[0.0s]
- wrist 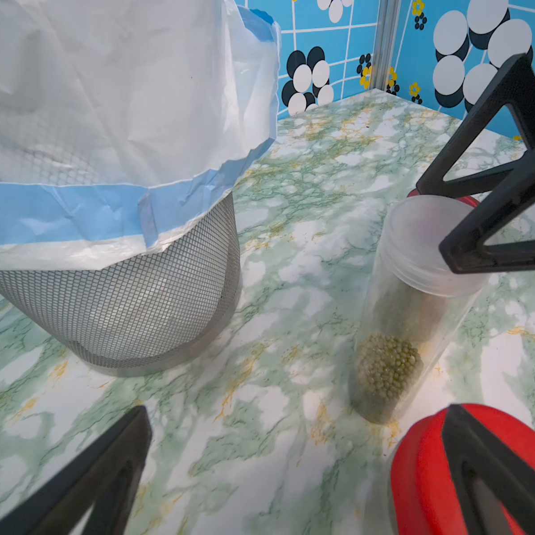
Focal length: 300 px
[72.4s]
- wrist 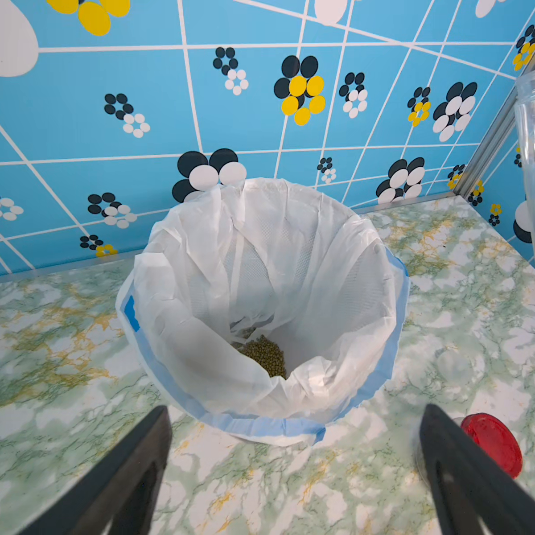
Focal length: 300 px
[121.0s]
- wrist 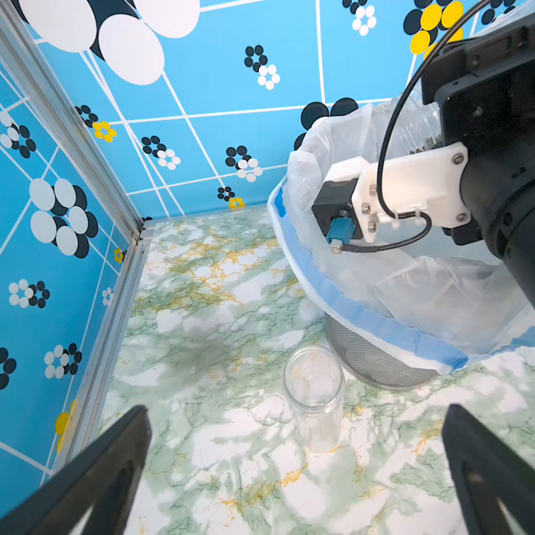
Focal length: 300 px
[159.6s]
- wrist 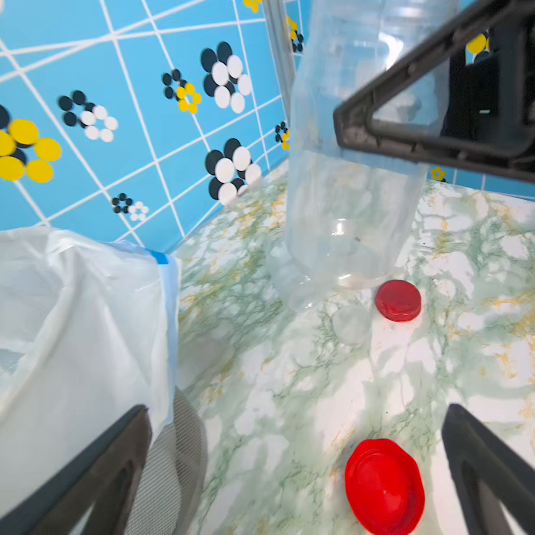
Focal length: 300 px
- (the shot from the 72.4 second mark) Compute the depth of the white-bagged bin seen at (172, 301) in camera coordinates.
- 24.8 cm
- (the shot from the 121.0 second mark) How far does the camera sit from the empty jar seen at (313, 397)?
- 24.8 cm
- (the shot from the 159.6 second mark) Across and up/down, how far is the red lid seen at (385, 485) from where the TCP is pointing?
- right 9.7 cm, then down 24.7 cm
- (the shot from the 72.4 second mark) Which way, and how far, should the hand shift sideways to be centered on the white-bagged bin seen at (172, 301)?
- left 9.7 cm
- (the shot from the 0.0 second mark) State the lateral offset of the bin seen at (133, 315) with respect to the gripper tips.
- left 12.2 cm
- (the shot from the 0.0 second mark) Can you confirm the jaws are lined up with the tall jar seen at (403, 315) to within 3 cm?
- no
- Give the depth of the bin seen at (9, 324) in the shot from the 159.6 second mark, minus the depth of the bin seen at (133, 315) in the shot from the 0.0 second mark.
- 6.4 cm
